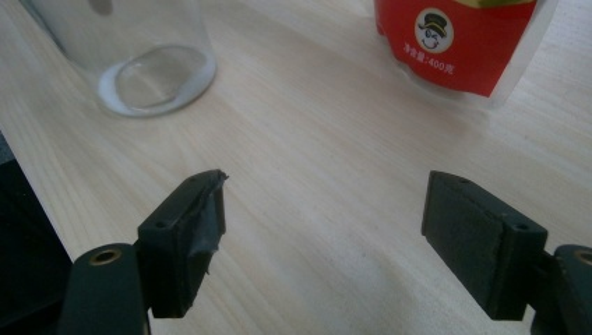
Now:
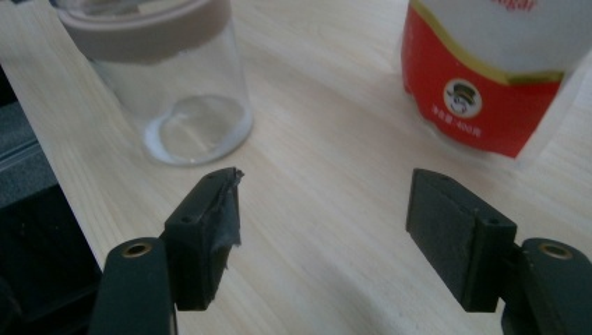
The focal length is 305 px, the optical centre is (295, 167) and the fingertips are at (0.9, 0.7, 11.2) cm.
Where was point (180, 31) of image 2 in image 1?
out of view
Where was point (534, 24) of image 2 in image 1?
out of view
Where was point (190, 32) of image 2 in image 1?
out of view
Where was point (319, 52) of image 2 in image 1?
out of view
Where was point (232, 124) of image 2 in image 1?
[194, 72]
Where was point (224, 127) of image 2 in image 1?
[184, 75]
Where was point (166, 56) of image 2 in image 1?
out of view
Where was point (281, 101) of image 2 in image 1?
[247, 48]
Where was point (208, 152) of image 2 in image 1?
[168, 102]
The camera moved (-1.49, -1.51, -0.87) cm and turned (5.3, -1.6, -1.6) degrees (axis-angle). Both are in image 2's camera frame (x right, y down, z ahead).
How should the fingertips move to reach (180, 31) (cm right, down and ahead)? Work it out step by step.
In image 1: out of view, so can't triangulate
Depth ~ 13.1 cm
Right of the camera = (x - centre x) * depth / focal length = (180 - 295) * 13.1 / 305 = -4.9 cm
Down from the camera = (y - centre y) * depth / focal length = (31 - 167) * 13.1 / 305 = -5.8 cm
Offset = (right, down, depth) - fingertips = (-4.9, -5.8, 13.1) - (0.9, 0.7, 11.2) = (-5.8, -6.5, 1.9) cm
Would the fingertips close on that exact spot? no
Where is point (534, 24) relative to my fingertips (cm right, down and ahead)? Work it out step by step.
In image 1: out of view, so can't triangulate
Depth ~ 12.3 cm
Right of the camera = (x - centre x) * depth / focal length = (534 - 295) * 12.3 / 305 = 9.6 cm
Down from the camera = (y - centre y) * depth / focal length = (24 - 167) * 12.3 / 305 = -5.8 cm
Offset = (right, down, depth) - fingertips = (9.6, -5.8, 12.3) - (0.9, 0.7, 11.2) = (8.7, -6.5, 1.1) cm
Would the fingertips close on that exact spot? no
